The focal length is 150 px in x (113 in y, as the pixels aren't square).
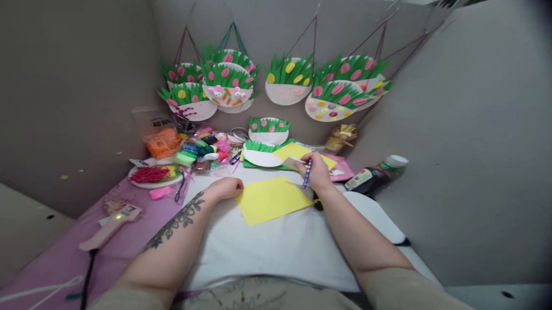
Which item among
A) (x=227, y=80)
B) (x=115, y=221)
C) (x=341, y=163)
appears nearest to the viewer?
(x=115, y=221)

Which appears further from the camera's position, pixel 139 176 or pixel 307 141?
pixel 307 141

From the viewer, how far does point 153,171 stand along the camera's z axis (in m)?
0.355

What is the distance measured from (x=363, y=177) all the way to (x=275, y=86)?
18.35 inches

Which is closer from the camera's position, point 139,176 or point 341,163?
point 139,176

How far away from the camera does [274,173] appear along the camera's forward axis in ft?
1.874

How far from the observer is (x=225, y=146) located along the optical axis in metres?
0.530

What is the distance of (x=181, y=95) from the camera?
0.448 metres

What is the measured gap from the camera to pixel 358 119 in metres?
0.679

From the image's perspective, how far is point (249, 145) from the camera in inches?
23.93

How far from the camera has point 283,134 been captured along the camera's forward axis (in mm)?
663

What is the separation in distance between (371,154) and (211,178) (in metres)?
0.590

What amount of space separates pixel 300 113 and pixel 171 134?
526 mm

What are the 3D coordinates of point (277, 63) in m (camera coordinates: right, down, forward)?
(0.003, -0.348, 0.427)

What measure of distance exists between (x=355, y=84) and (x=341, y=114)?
12.2cm

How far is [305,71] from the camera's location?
1.604 feet

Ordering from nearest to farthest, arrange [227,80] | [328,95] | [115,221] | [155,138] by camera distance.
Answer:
[115,221], [155,138], [227,80], [328,95]

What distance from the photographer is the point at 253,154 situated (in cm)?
56.3

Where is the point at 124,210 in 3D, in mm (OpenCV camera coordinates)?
(-345, 170, 284)

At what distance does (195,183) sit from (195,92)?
0.413 m

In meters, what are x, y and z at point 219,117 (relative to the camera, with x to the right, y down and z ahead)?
(-0.253, -0.222, 0.623)

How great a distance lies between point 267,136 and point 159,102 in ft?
1.484
